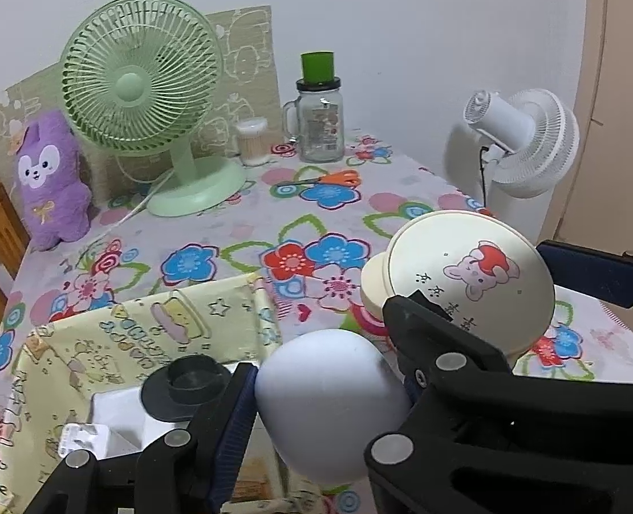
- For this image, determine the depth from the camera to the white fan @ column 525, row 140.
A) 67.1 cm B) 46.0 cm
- A) 67.1 cm
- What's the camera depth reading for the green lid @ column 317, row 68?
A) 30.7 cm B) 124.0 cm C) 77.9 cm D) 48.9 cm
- D) 48.9 cm
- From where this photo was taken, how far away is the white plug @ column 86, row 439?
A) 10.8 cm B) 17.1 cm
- B) 17.1 cm
